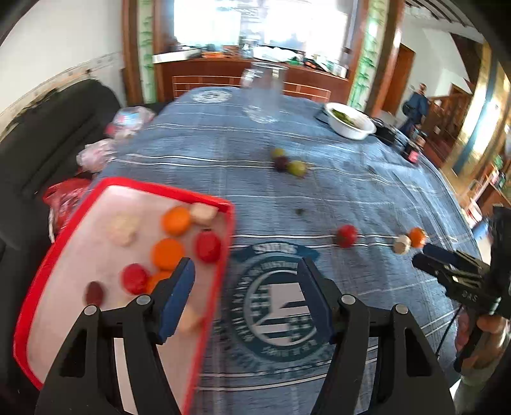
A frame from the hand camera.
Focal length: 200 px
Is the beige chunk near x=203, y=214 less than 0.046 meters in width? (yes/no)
Yes.
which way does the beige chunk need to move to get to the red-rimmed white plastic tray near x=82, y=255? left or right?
left
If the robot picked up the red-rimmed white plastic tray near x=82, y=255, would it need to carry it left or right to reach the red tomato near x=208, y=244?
right
